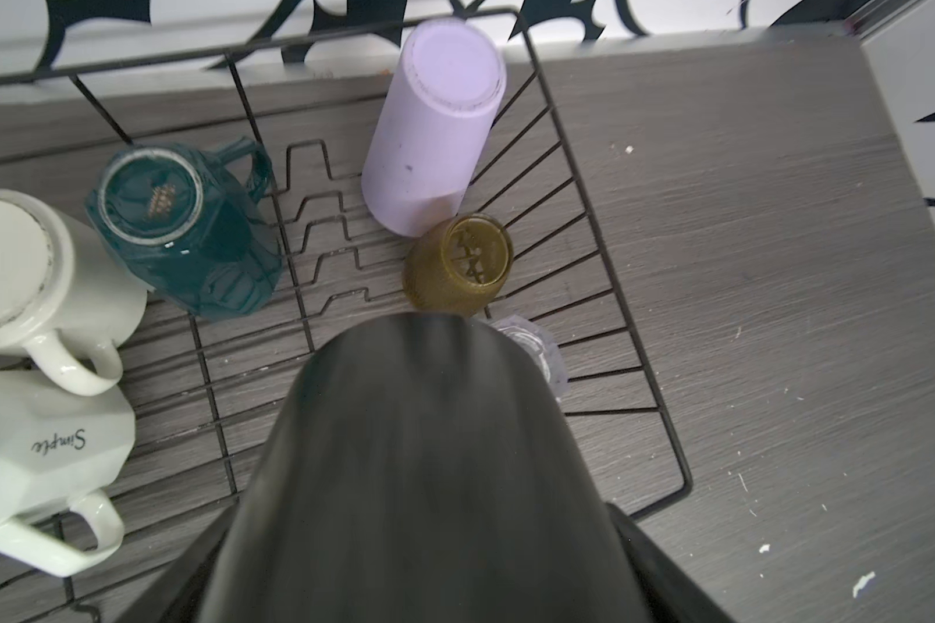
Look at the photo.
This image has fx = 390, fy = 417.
Does the lilac tumbler at (451, 76) fit in 5 centimetres of space side to side? Answer: no
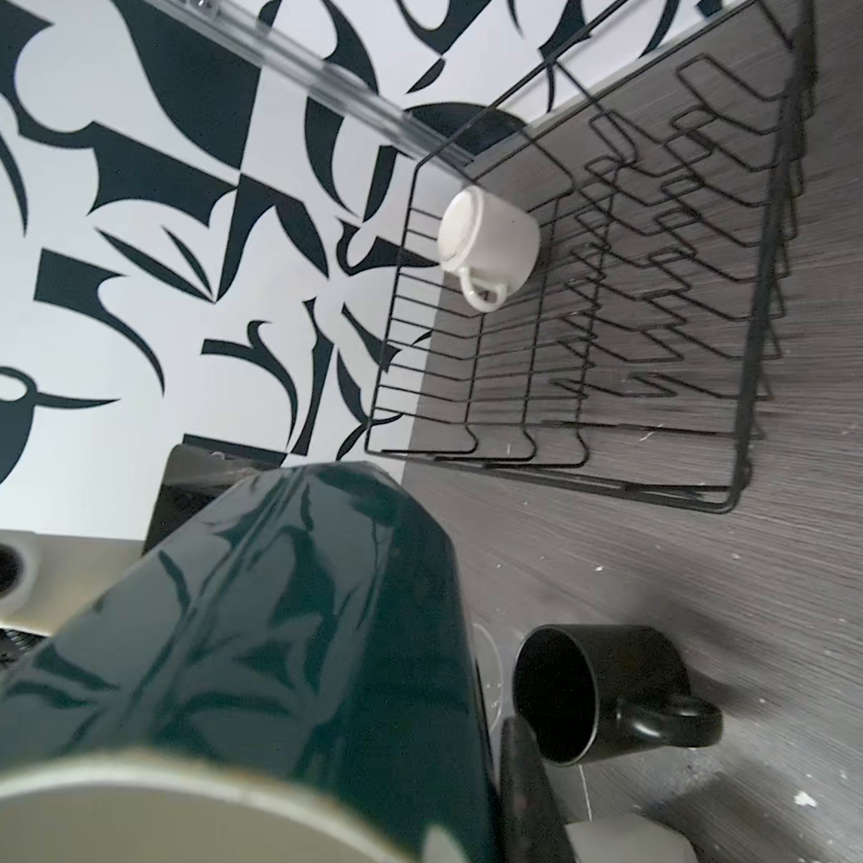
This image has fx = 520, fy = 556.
Does the white mug at (489, 240) fit in 8 centimetres of space side to side? Answer: no
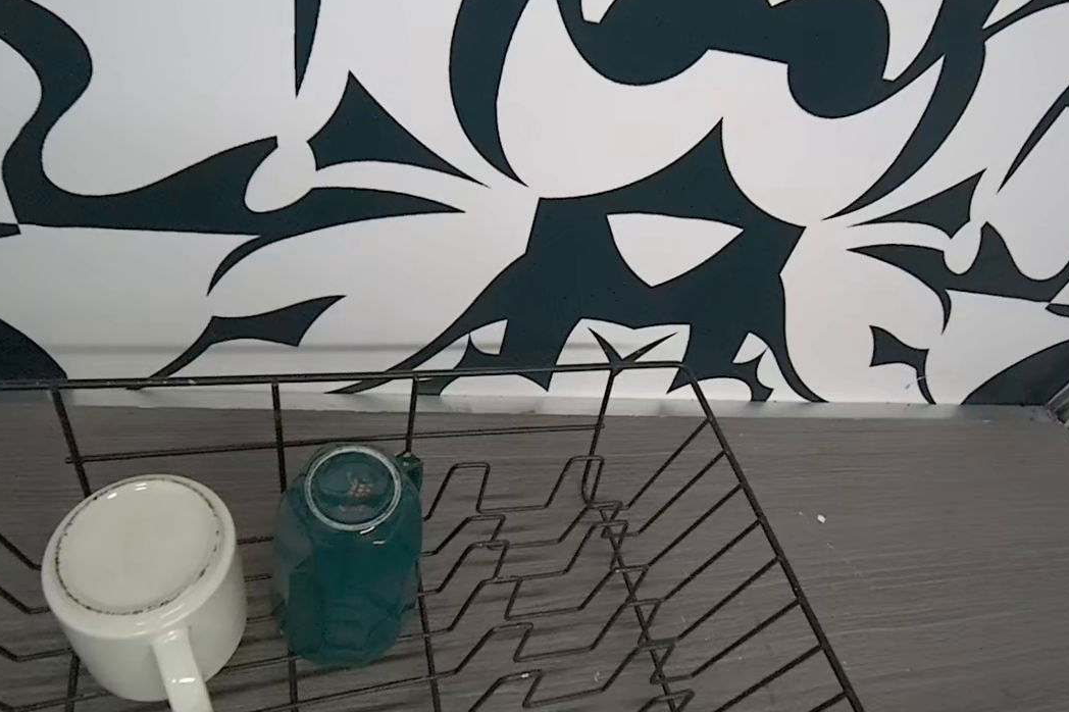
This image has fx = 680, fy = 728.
Does the teal mug at (349, 505) fit in 10 centimetres of space side to side? Answer: yes
